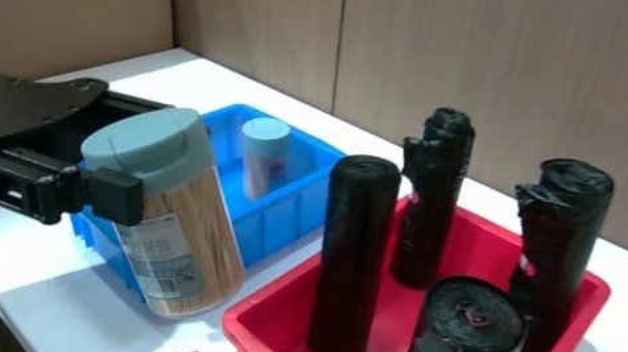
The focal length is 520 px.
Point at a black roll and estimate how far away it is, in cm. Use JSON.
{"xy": [364, 181], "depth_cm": 31.1}
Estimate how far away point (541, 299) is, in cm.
36.8
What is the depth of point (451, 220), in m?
0.434
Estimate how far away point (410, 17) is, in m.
0.622
